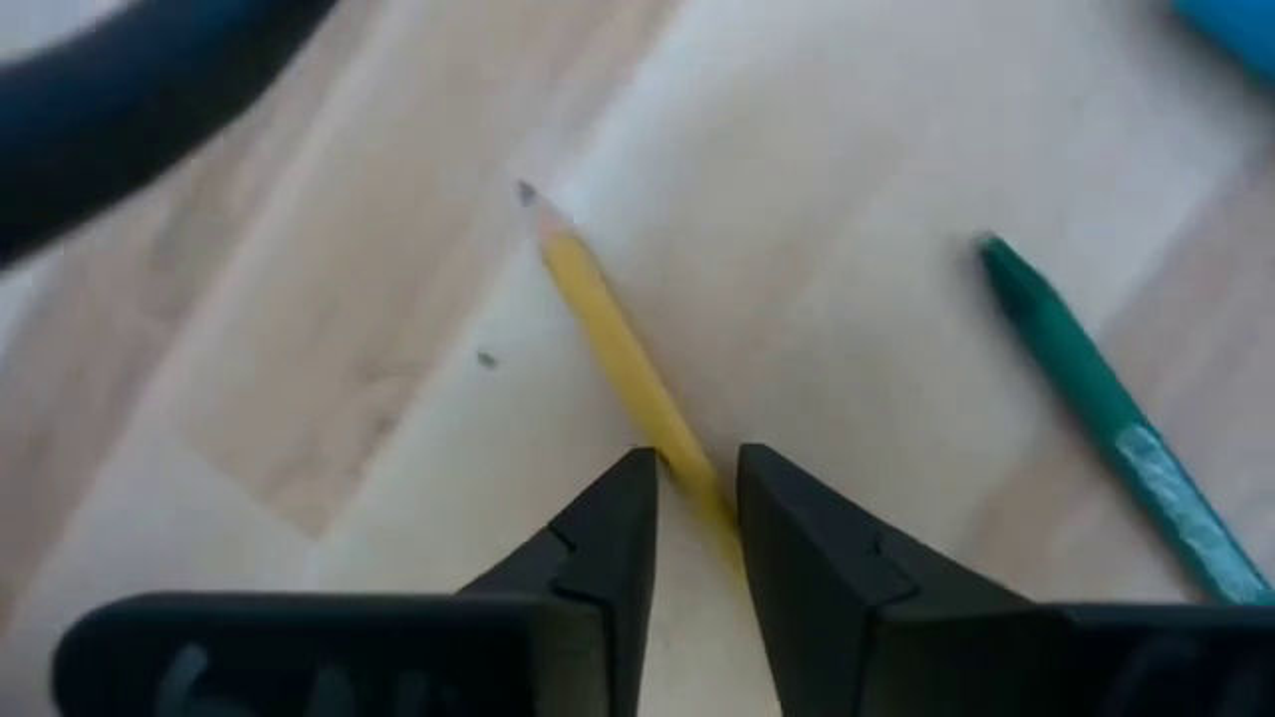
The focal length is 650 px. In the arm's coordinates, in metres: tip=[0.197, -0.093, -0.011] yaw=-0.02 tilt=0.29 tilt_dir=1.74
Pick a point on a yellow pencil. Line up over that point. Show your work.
Yellow pencil: at (596, 317)
Spot straight below the gripper: (701, 474)
Error right in the picture ≈ -0.018 m
Error up in the picture ≈ 0.027 m
Picture right, in the arm's axes = (cos(yaw), sin(yaw)) = (cos(-0.02), sin(-0.02)) = (1.000, -0.020)
Picture up, in the arm's axes = (-sin(yaw), cos(yaw)) = (0.020, 1.000)
Move = error right × picture right + error up × picture up = -0.018 × (1.000, -0.020) + 0.027 × (0.020, 1.000) = (-0.017, 0.027) m
Goal = tip + move = (0.197, -0.093) + (-0.017, 0.027) = (0.180, -0.066) m
Length of the move = √((-0.017)² + 0.027²) = 0.032 m
Lined up already (within 0.02 m)? 0.032 ≥ 0.02, so no
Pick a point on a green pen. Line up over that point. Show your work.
Green pen: at (1116, 439)
Spot straight below the gripper: (701, 474)
Error right in the picture ≈ 0.067 m
Error up in the picture ≈ 0.007 m
Picture right, in the arm's axes = (cos(yaw), sin(yaw)) = (cos(-0.02), sin(-0.02)) = (1.000, -0.020)
Picture up, in the arm's axes = (-sin(yaw), cos(yaw)) = (0.020, 1.000)
Move = error right × picture right + error up × picture up = 0.067 × (1.000, -0.020) + 0.007 × (0.020, 1.000) = (0.067, 0.006) m
Goal = tip + move = (0.197, -0.093) + (0.067, 0.006) = (0.264, -0.087) m
Length of the move = √(0.067² + 0.006²) = 0.067 m
Lined up already (within 0.02 m)? 0.067 ≥ 0.02, so no
